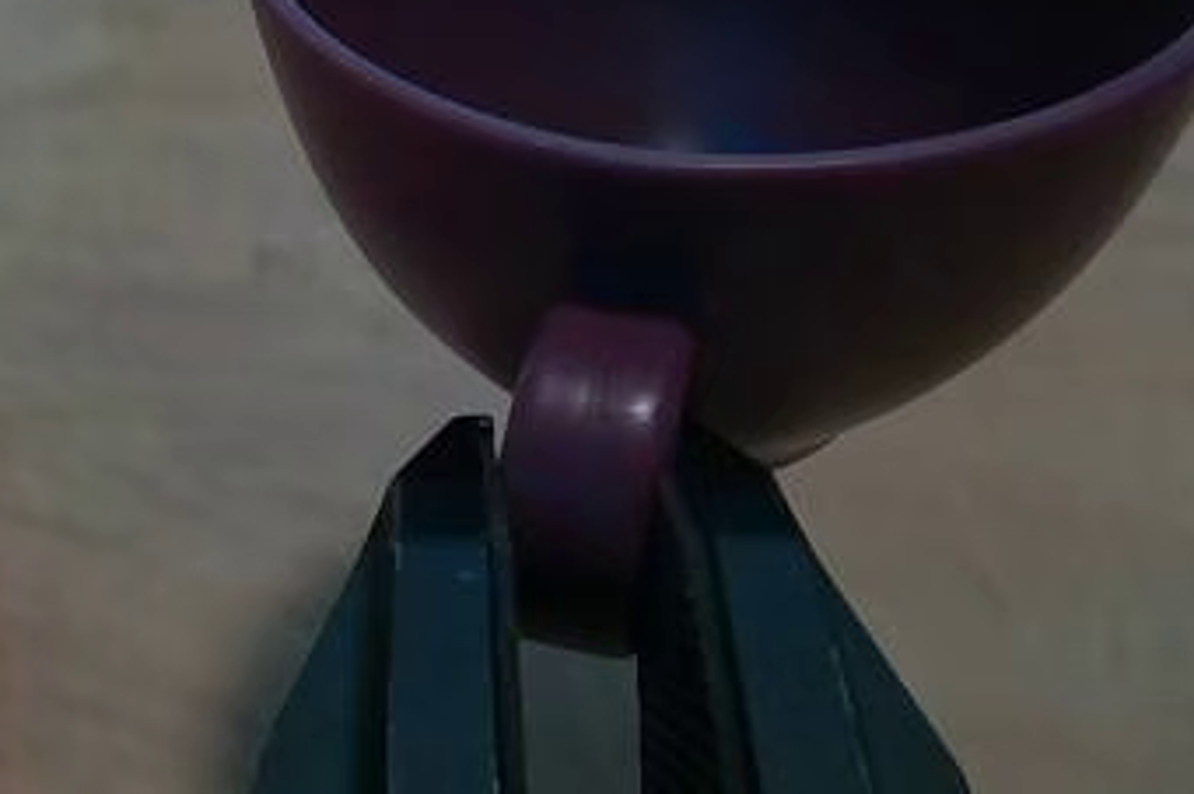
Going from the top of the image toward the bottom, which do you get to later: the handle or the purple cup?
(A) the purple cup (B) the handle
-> (B)
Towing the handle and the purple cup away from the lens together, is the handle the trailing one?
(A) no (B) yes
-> (B)
